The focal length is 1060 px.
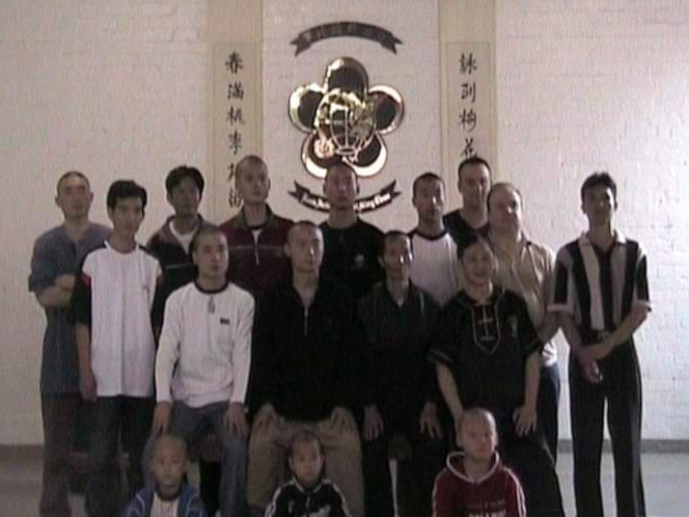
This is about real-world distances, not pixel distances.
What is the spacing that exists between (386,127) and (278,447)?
1.47 metres

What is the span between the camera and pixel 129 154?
4261 millimetres

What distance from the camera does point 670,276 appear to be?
4286mm

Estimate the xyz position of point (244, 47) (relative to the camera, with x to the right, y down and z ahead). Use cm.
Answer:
(-41, -86, 430)

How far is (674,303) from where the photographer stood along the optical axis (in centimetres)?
429

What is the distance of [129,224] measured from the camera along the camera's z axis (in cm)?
378

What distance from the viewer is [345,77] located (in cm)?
432

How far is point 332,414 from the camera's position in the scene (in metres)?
3.50

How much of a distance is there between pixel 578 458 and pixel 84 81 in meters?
2.40

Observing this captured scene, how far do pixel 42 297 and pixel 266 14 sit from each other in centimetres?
144

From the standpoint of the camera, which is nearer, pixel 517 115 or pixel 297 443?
pixel 297 443

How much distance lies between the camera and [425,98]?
430 centimetres

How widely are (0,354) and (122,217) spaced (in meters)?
0.84

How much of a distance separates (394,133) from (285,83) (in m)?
0.49

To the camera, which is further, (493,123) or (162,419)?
(493,123)

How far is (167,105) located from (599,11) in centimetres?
178

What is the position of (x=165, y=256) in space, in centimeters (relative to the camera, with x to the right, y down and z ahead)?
(-63, -1, 372)

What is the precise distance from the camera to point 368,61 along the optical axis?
4.32 m

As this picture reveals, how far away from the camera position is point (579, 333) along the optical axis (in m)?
3.73

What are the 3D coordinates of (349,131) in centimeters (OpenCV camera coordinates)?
(2, -52, 435)

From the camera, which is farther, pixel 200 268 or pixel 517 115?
pixel 517 115
